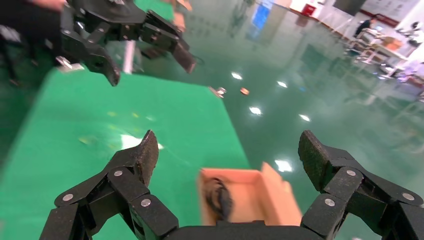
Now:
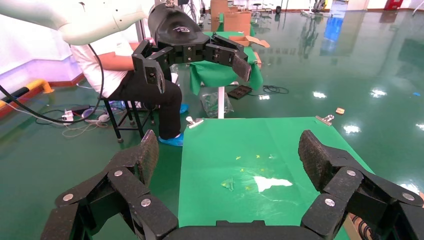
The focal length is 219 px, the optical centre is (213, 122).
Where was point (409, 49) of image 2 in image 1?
[309, 53]
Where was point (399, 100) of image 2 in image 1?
[292, 93]
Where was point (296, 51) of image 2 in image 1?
[225, 29]
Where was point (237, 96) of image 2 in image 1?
[150, 55]
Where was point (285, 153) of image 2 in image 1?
[165, 117]
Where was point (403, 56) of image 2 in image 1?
[304, 58]
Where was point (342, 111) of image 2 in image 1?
[246, 92]
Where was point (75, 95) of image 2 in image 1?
out of view
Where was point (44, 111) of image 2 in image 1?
out of view
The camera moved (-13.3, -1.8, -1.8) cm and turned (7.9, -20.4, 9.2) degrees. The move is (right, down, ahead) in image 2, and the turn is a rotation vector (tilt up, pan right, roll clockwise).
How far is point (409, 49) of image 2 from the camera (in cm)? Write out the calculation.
In image 1: (309, 53)
Lens distortion: small
Corrected for the turn = (309, 53) rotated by (-7.9, 20.4, -9.2) degrees = (403, 48)
Disparity in x = 403 - 409 = -6 px, too small to triangulate
Depth: about 396.4 cm
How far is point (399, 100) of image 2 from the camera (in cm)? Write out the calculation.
In image 1: (292, 93)
Lens distortion: small
Corrected for the turn = (292, 93) rotated by (-7.9, 20.4, -9.2) degrees = (391, 99)
Disparity in x = 391 - 399 = -8 px, too small to triangulate
Depth: about 243.0 cm
